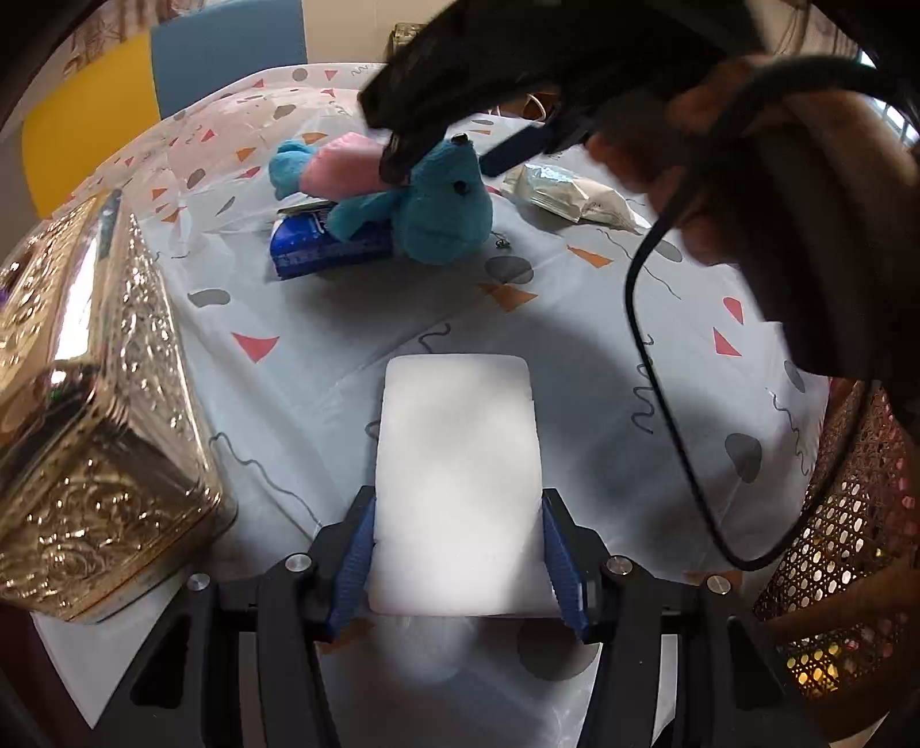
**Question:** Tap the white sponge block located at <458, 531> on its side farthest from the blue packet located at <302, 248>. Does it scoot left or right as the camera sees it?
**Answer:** left

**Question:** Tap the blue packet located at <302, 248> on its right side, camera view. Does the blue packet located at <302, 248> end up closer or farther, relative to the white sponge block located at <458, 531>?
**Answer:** farther

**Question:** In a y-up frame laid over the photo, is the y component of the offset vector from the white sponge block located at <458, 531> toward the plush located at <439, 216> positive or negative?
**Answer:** positive

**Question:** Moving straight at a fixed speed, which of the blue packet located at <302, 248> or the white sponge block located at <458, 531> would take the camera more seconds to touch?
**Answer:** the blue packet

